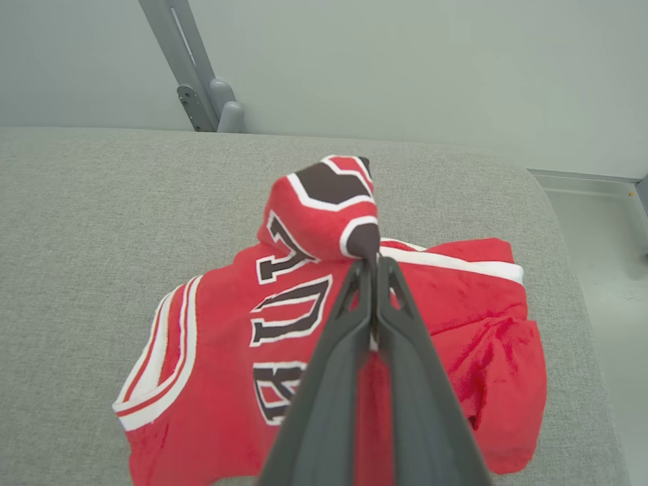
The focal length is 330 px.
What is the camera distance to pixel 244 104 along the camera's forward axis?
650 millimetres

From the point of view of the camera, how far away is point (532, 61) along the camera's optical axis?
0.49 metres

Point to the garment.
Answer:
(234, 325)

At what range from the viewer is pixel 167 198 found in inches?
12.52

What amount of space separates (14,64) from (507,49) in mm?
854

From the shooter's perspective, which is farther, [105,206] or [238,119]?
[238,119]

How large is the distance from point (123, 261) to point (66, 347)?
0.07m

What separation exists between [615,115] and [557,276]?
518mm

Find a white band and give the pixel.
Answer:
(464, 264)

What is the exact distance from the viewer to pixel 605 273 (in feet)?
2.25

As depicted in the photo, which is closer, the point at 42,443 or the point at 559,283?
the point at 42,443

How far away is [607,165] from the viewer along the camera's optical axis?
67.3 centimetres

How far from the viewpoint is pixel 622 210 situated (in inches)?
30.02

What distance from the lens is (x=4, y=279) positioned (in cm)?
28.7

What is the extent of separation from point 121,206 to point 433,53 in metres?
0.48

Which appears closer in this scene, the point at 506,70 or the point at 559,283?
the point at 559,283

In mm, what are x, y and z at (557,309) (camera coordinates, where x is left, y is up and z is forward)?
(-202, -58, 266)

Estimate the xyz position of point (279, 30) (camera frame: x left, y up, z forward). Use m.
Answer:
(0.067, 0.326, 0.513)

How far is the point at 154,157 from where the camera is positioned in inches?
13.90
